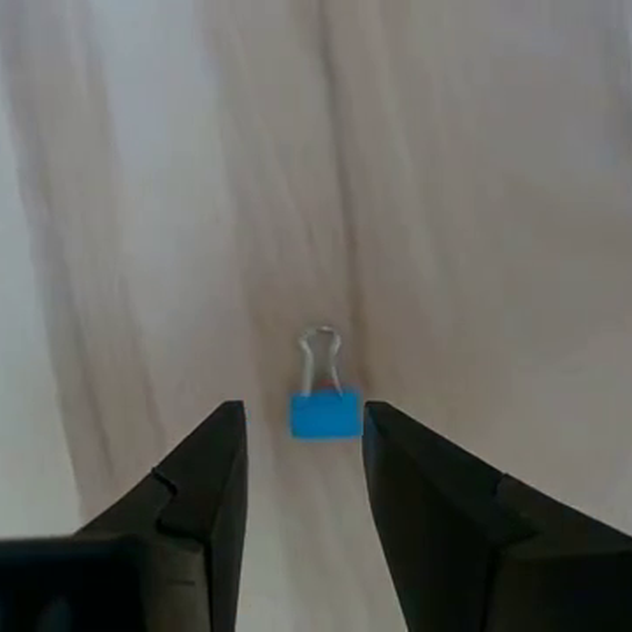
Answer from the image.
Q: How far ahead of the fingertips, along the approach axis, is the small blue binder clip located at (x=325, y=416)? [centimeters] Format: JSON
A: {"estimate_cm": 1.6}
Q: How far must I translate sideways so my jaws align with the small blue binder clip located at (x=325, y=416)? [centimeters] Format: JSON Count right as positive.
A: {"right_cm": 0.5}
